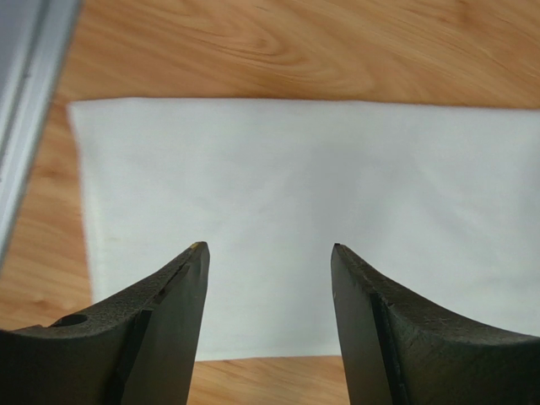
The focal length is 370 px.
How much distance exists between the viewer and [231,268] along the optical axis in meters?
0.332

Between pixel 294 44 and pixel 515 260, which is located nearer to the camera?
pixel 294 44

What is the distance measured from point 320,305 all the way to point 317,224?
3.24 inches

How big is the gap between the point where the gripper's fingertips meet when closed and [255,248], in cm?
18.3

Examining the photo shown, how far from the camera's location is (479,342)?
0.046 m

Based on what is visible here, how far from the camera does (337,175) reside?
12.67 inches

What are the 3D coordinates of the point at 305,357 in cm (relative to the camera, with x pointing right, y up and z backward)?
(3.6, -15.4, -36.0)

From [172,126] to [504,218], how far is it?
320 millimetres

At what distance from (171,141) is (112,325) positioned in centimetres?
25.1

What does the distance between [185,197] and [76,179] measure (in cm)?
9.0

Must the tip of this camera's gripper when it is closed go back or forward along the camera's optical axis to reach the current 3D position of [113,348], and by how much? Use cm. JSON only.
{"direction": "back", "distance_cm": 9.0}

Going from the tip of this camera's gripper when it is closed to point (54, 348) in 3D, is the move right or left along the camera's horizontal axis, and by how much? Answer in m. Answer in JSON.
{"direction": "left", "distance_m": 0.026}

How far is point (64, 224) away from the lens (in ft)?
1.013

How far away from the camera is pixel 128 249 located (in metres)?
0.319

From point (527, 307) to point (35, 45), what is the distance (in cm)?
51.5

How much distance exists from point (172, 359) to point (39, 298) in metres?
0.293

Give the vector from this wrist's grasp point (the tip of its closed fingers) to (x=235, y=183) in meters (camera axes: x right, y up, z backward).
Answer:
(-0.029, 0.036, -0.166)

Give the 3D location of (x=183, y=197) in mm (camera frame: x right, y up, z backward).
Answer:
(-74, 4, -314)

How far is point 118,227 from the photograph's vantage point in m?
0.314

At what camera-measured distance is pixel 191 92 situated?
29.6cm

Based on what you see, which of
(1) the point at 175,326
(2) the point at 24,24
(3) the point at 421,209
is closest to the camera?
(1) the point at 175,326

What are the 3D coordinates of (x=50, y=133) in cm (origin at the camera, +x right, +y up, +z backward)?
(-17.7, 5.5, -29.2)

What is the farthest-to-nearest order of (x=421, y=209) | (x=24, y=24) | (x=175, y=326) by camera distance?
1. (x=421, y=209)
2. (x=24, y=24)
3. (x=175, y=326)

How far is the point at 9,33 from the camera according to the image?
28.0 cm

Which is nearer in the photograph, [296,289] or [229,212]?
[229,212]

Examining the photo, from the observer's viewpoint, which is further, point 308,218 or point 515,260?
point 515,260

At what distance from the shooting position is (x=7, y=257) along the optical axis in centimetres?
31.2
